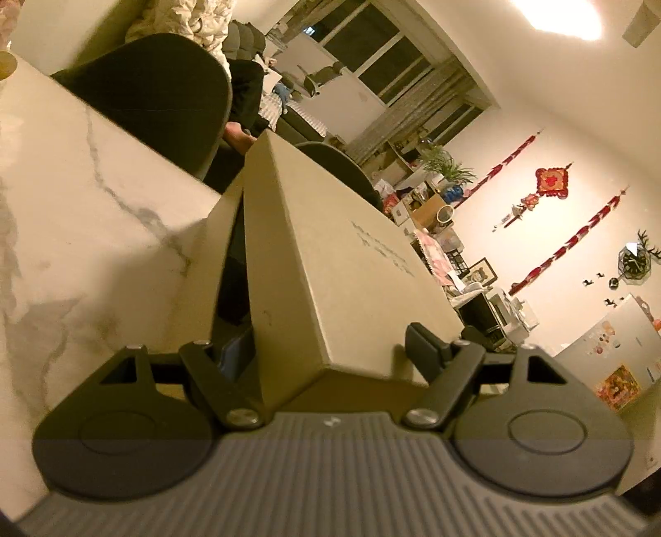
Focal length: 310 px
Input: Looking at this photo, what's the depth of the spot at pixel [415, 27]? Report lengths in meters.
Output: 3.516
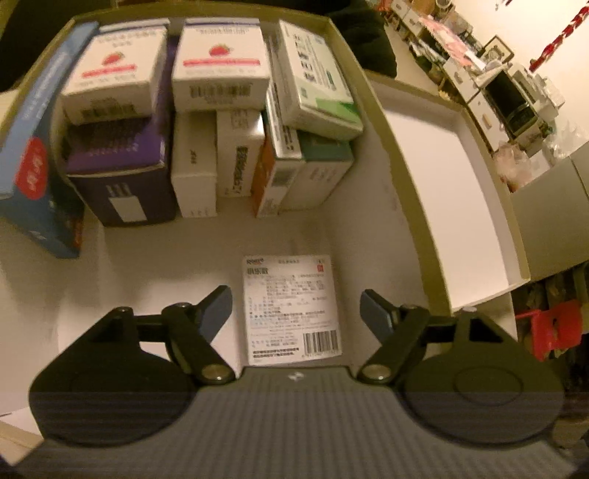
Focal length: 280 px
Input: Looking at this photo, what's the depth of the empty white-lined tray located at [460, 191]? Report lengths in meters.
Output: 0.335
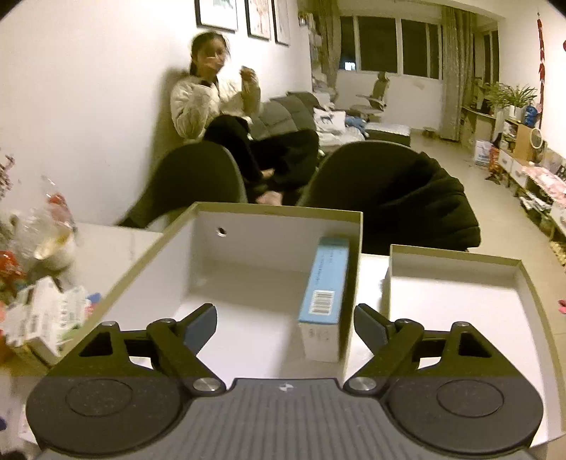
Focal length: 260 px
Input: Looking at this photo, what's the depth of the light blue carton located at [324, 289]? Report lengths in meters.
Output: 0.272
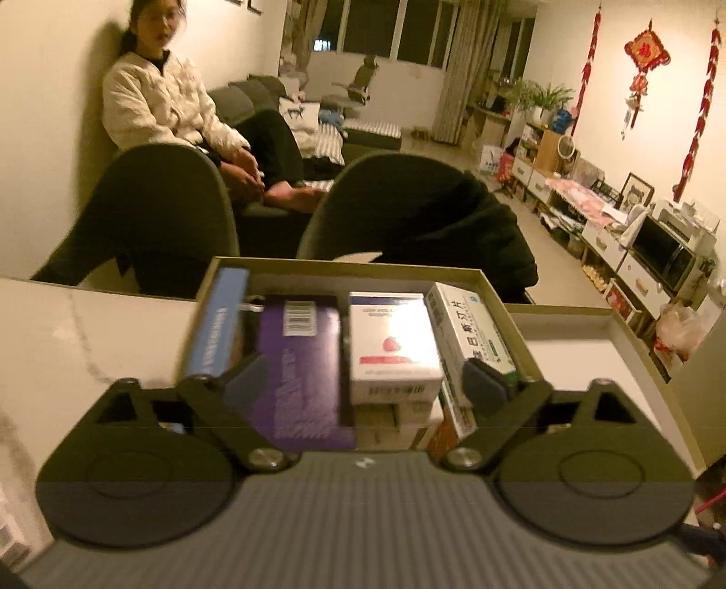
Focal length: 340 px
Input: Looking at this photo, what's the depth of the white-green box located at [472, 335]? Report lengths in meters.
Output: 0.241
